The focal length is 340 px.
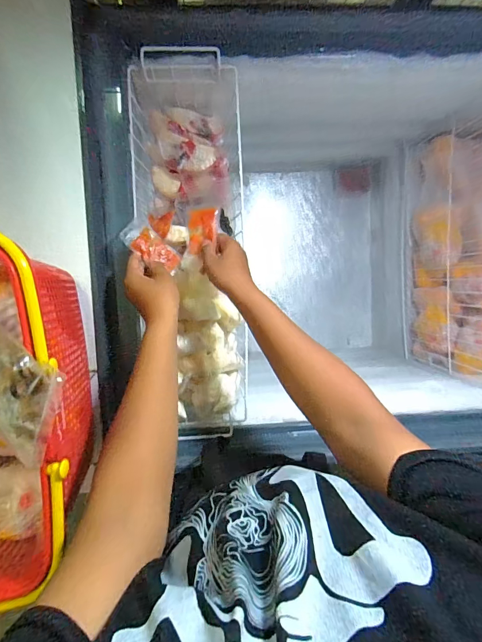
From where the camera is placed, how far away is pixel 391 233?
1.184 metres

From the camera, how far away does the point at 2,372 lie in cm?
29.0

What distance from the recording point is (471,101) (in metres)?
0.865

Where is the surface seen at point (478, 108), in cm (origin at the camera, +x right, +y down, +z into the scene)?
(61.3, -55.1, 85.8)

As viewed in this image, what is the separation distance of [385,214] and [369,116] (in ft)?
1.102

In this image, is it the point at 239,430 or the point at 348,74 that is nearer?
the point at 239,430

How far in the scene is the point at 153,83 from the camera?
63.3 centimetres

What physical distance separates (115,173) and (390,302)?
1.017m

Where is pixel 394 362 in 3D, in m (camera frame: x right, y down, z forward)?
(0.508, 0.133, 1.135)

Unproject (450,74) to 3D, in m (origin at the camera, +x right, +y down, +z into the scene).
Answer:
(0.562, -0.664, 0.885)

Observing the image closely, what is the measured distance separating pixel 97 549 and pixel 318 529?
0.649 ft

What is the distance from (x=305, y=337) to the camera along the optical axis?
47.8cm

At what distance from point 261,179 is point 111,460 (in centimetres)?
120.0

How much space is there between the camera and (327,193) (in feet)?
4.391

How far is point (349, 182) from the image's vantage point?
1322 millimetres

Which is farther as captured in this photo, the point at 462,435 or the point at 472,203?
the point at 472,203

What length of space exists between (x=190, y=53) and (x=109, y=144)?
0.747 feet

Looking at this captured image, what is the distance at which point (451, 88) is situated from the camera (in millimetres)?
898

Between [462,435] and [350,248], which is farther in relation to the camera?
[350,248]

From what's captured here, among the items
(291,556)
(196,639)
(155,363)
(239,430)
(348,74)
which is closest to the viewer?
(196,639)

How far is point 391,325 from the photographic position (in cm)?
123.5

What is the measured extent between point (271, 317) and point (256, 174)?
1.001m

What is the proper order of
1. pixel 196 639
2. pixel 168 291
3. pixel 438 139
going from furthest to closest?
pixel 438 139
pixel 168 291
pixel 196 639
